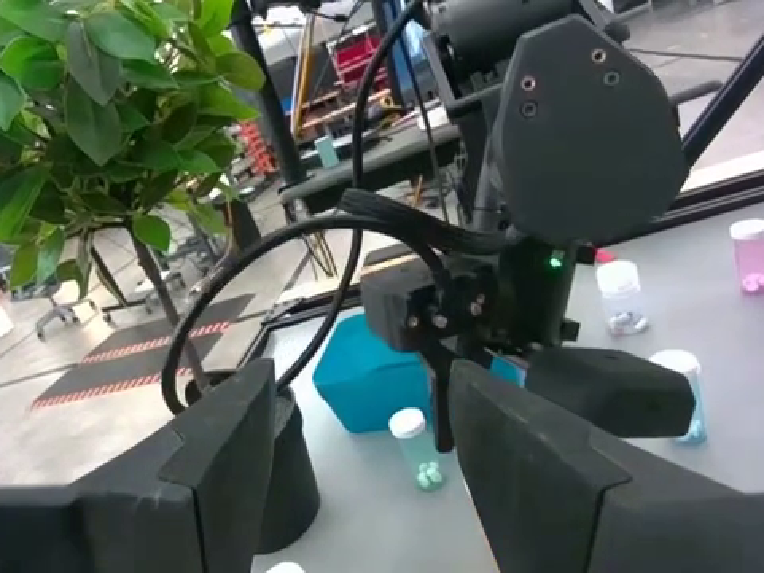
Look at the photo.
- An arrow in the image starts at the white cap at (409, 419) and ends at the bottle at (618, 279). Ignoring vertical movement, which way does it point, left or right?
- right
- If a horizontal line swept down the image from its top edge, which would it touch first, the white cap at (409, 419) or the bottle at (618, 279)?
- the bottle
- Should someone push the bottle at (618, 279) leftward, as the camera sees it, to bring it within the gripper's reach?
- yes
